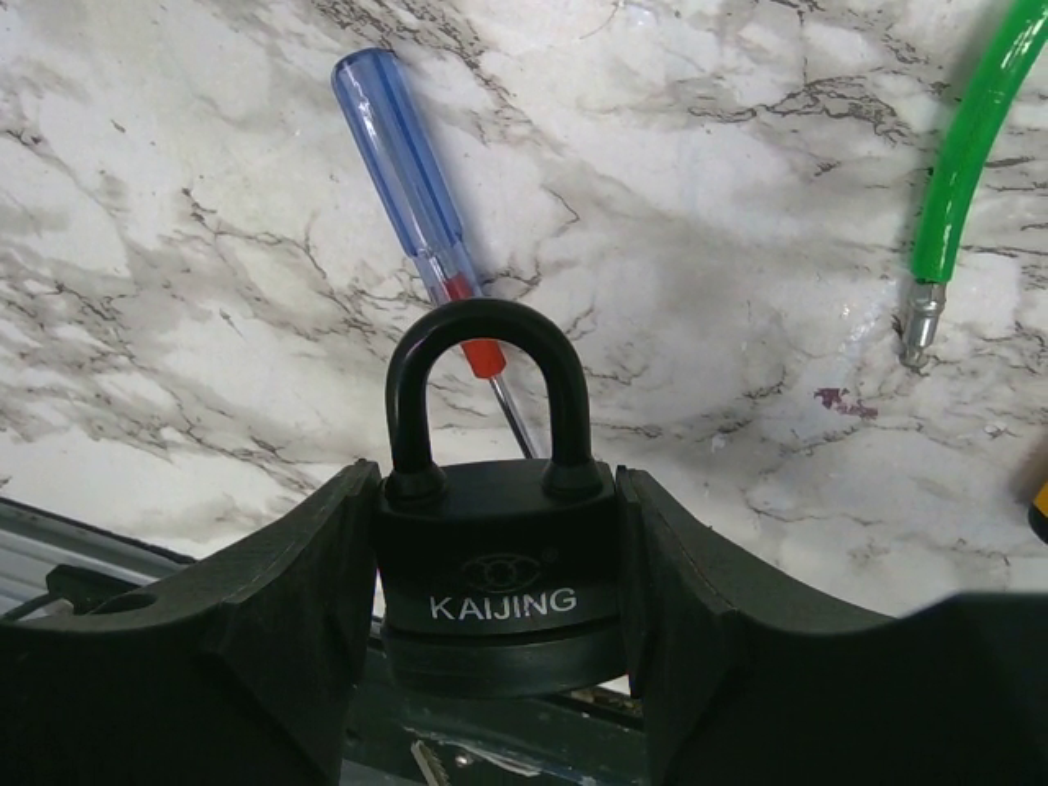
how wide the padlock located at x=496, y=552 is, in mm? Something like 49mm.
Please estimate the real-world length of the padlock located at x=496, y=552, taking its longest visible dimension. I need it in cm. It comes to about 8.7cm.
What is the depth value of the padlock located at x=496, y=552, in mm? About 131mm from the camera.
